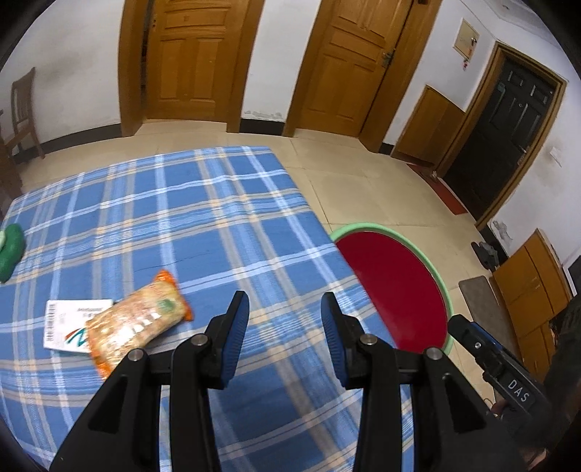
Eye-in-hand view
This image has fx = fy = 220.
Input: I need the actual distance from the spot at (279, 385) to the spot at (358, 254), not the on-screen one.
Output: approximately 269 millimetres
Input: Can you tell how far the spot at (355, 90) is from the camera?
Output: approximately 1657 millimetres
Input: Judging by depth only, is the spot at (358, 254) nearer to the viewer than the spot at (136, 134)?
Output: yes
Input: what is distance of the spot at (334, 246) to the camera
Output: approximately 263 millimetres
Input: how far between the spot at (289, 260) and the spot at (334, 246)
Output: approximately 62 millimetres
Input: Checking: how far is the spot at (337, 245) from my camera right now?
Output: approximately 323 millimetres
Input: Which is closer to where the photo was taken from, the spot at (279, 385) or the spot at (289, 260)?
Output: the spot at (279, 385)
